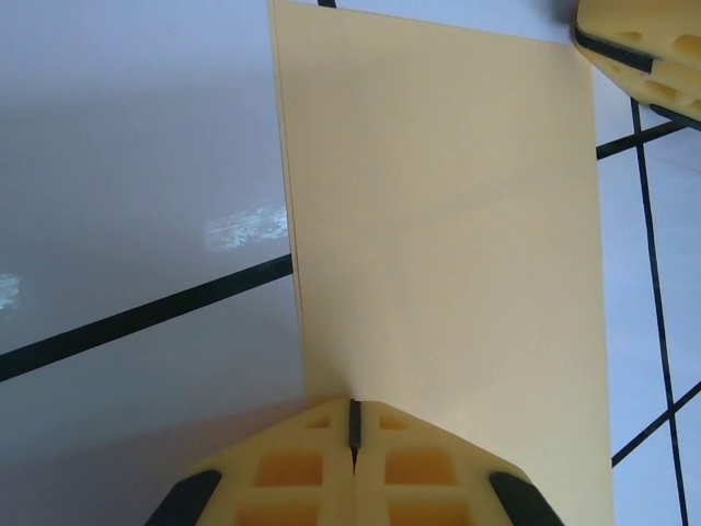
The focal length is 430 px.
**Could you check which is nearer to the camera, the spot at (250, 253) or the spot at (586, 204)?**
The spot at (250, 253) is closest.

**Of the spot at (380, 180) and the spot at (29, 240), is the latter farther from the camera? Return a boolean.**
false

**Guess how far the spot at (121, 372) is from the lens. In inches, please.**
2.9 inches, roughly.

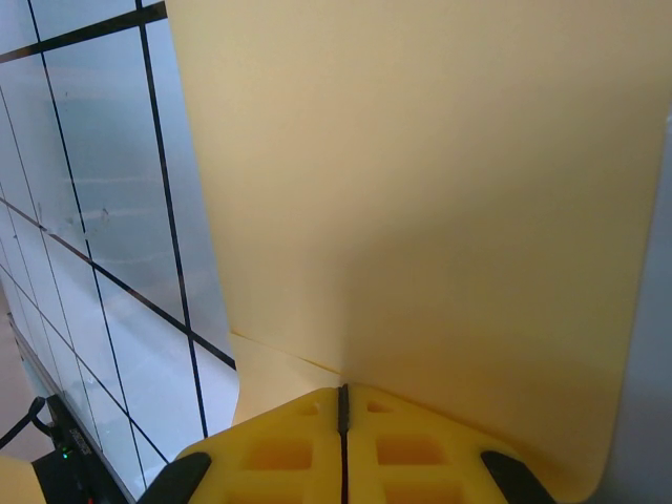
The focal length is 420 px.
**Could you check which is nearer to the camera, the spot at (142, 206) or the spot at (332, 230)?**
The spot at (332, 230) is closest.

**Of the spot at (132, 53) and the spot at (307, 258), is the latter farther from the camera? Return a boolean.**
false

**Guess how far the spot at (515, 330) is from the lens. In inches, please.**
2.5 inches, roughly.

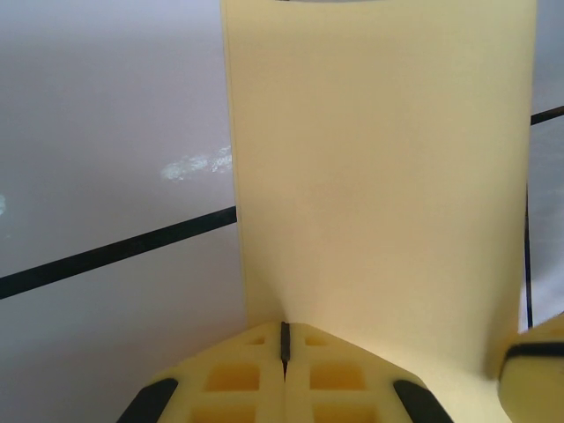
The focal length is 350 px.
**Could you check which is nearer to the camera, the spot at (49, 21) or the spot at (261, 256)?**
The spot at (49, 21) is closest.

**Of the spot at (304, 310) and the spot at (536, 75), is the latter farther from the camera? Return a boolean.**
true

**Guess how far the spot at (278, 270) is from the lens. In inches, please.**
3.6 inches, roughly.

